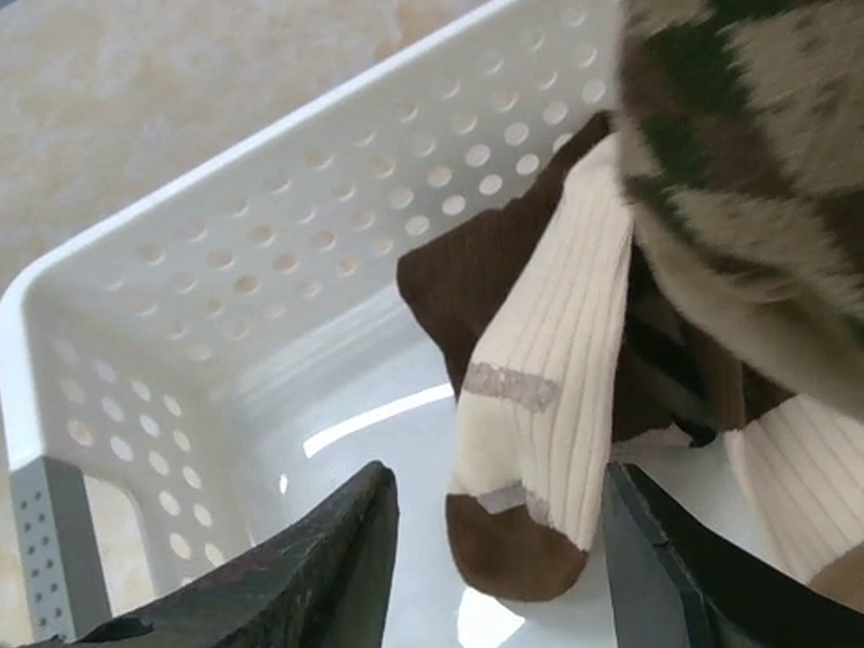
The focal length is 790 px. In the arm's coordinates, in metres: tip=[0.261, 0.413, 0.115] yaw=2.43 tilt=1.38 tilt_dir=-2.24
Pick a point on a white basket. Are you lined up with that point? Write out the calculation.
White basket: pixel (216, 362)
Going straight down, the gripper lands at: (564, 571)
Offset right in the image ≈ -0.123 m
Offset up in the image ≈ 0.083 m
Image right, in the arm's axes = (cos(yaw), sin(yaw)) = (cos(2.43), sin(2.43)) = (-0.757, 0.653)
Image up, in the arm's axes = (-sin(yaw), cos(yaw)) = (-0.653, -0.757)
Move = offset right × image right + offset up × image up = -0.123 × (-0.757, 0.653) + 0.083 × (-0.653, -0.757) = (0.039, -0.143) m
Goal = tip + move = (0.261, 0.413) + (0.039, -0.143) = (0.300, 0.270) m
Length of the move = √(0.039² + (-0.143)²) = 0.148 m
Lined up (within 0.02 m)? 0.148 ≥ 0.02, so no
